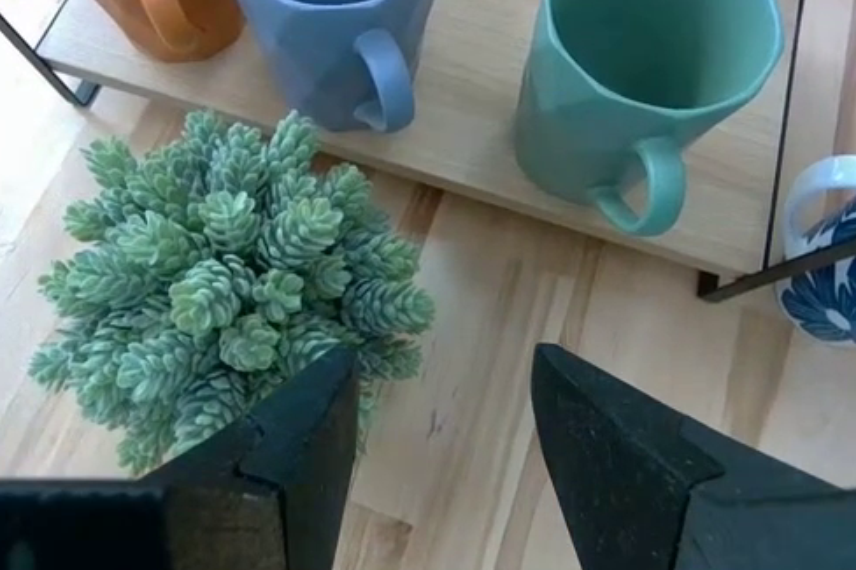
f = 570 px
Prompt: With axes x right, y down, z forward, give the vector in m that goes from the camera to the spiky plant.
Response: (-0.051, -0.001, 0.185)

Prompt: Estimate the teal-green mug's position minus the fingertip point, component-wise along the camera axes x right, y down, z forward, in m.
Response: (0.108, -0.124, 0.151)

